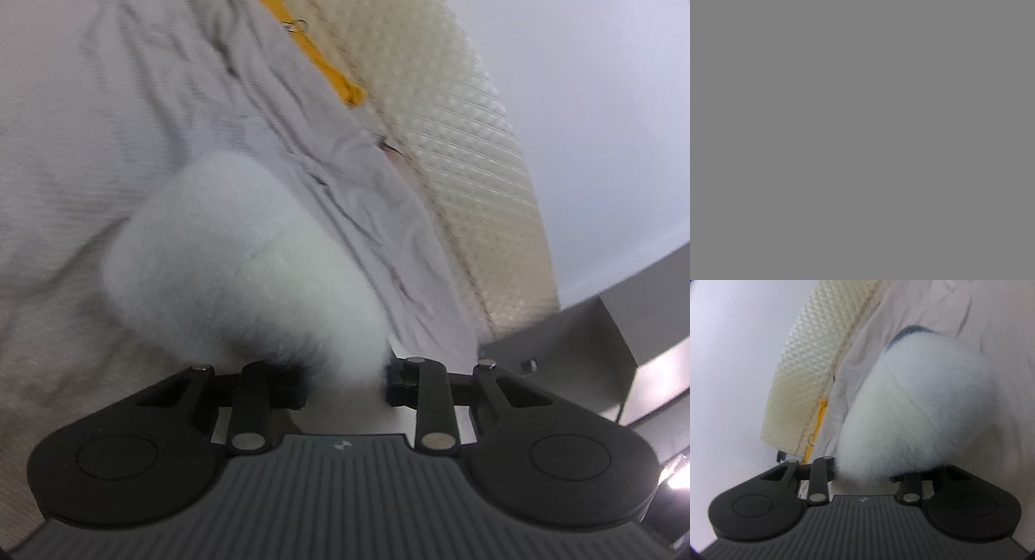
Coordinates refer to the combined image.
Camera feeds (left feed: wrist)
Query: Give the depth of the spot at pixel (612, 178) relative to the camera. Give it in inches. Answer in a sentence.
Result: The estimated depth of the spot at pixel (612, 178) from the camera is 39.2 in.
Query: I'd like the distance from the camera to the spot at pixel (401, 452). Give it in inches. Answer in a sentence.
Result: The camera sees the spot at pixel (401, 452) at a depth of 2.3 in.
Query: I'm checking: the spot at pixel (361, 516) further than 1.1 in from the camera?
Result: Yes.
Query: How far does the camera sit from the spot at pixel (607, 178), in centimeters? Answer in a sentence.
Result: From the viewpoint of this photo, the spot at pixel (607, 178) is 100.2 cm away.
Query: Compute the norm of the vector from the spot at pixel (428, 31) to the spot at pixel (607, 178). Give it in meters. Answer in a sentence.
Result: From the spot at pixel (428, 31) to the spot at pixel (607, 178) it is 0.960 m.
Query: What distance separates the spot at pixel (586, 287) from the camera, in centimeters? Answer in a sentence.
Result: Along the camera's viewing axis, the spot at pixel (586, 287) is 131.6 cm out.
